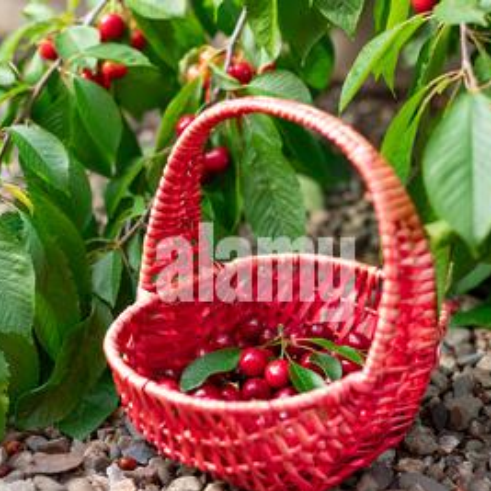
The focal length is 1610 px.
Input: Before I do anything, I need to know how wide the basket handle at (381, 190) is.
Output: ~18.5 cm.
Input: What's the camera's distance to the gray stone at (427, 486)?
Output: ~111.9 cm.
